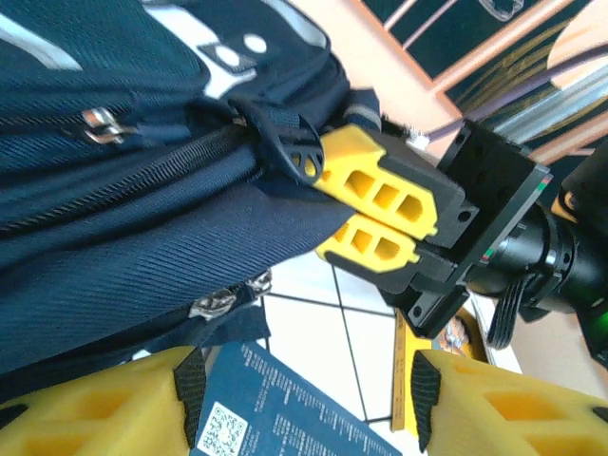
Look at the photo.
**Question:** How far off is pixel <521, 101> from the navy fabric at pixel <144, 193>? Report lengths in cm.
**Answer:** Straight-line distance, the navy fabric at pixel <144, 193> to pixel <521, 101>: 90.1 cm.

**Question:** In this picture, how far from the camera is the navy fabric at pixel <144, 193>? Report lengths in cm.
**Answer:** The estimated depth of the navy fabric at pixel <144, 193> from the camera is 9.0 cm.

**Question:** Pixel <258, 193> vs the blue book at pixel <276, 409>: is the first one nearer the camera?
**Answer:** Yes.

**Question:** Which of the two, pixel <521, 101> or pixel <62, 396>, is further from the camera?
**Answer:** Comparing pixel <62, 396> and pixel <521, 101>, the more distant object is pixel <521, 101>.

